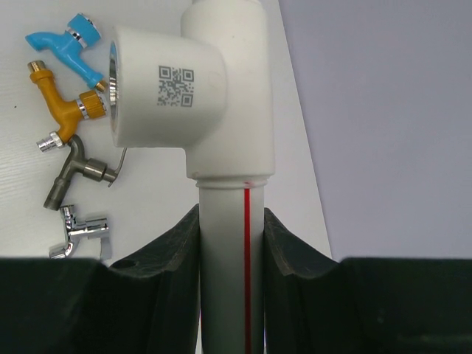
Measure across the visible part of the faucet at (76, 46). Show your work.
True size ≈ 6.7 cm
Edge pixels: (65, 63), (93, 23)
Size in pixels = sqrt((93 - 65)^2 + (63 - 23)^2) = 49 px
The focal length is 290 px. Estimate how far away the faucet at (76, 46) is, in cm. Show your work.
Depth = focal length * true size / size in pixels = 290 * 6.7 / 49 = 39.7 cm
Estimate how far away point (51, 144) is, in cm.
38.8
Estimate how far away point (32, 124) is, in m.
0.39
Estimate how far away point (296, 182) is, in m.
0.66
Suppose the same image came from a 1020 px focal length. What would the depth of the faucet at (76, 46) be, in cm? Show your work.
Depth = focal length * true size / size in pixels = 1020 * 6.7 / 49 = 139.5 cm
